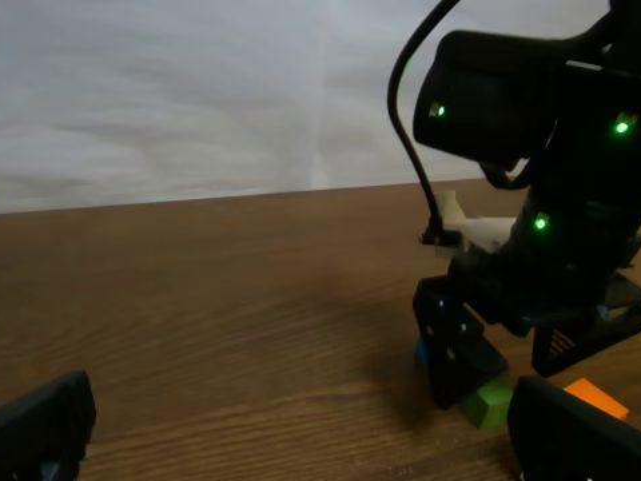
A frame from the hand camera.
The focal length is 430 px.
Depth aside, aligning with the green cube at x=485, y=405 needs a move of 12.4 centimetres right and 16.6 centimetres down.
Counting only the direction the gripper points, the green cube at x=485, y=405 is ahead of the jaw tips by 15.9 centimetres.
